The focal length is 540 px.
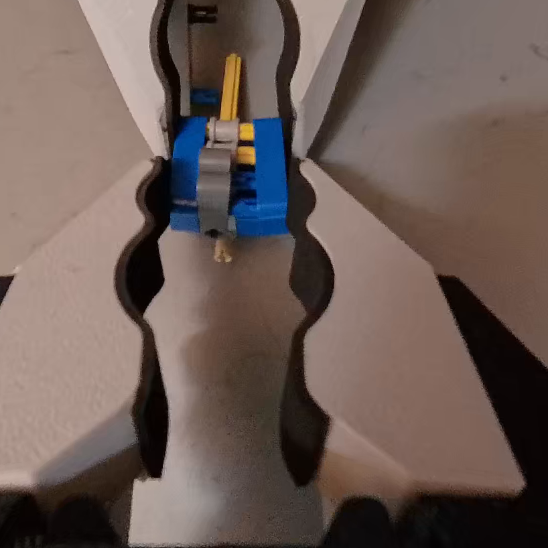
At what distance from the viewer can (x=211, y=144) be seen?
0.468 ft

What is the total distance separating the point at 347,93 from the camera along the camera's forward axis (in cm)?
16.7

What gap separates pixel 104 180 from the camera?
0.17 m

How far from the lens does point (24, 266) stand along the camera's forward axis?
9.2cm

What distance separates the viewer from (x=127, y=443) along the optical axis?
7.0 centimetres

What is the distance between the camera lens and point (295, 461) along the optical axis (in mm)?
81

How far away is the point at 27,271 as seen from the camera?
92mm

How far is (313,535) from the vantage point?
158mm

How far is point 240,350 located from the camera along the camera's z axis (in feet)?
0.54
